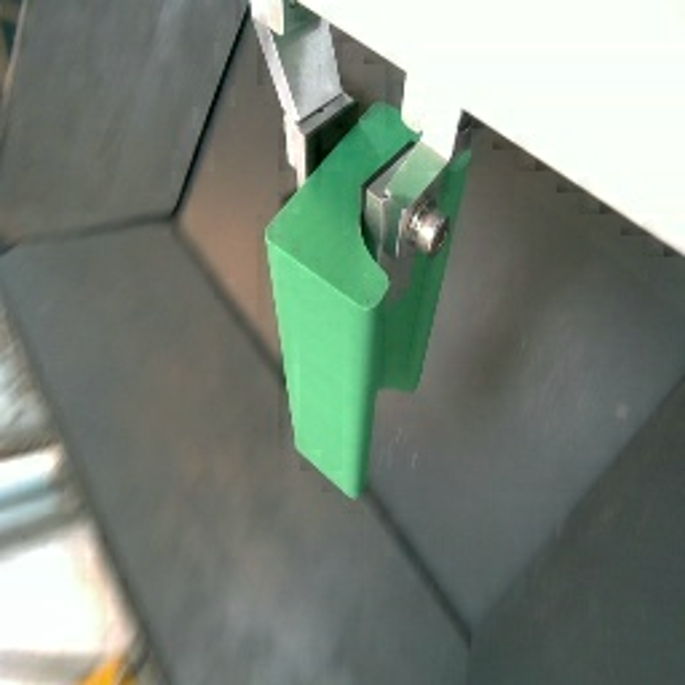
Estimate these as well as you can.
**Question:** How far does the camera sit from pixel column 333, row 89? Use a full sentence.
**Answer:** The scene depth at pixel column 333, row 89 is 13.3 centimetres.

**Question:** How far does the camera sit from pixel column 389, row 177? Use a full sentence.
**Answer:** The scene depth at pixel column 389, row 177 is 11.8 centimetres.

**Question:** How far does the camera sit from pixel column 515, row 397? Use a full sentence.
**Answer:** The scene depth at pixel column 515, row 397 is 33.5 centimetres.

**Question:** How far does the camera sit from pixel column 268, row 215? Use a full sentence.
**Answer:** The scene depth at pixel column 268, row 215 is 46.8 centimetres.

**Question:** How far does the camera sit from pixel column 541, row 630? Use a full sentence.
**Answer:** The scene depth at pixel column 541, row 630 is 29.4 centimetres.

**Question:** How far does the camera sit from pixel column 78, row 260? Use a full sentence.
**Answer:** The scene depth at pixel column 78, row 260 is 53.0 centimetres.

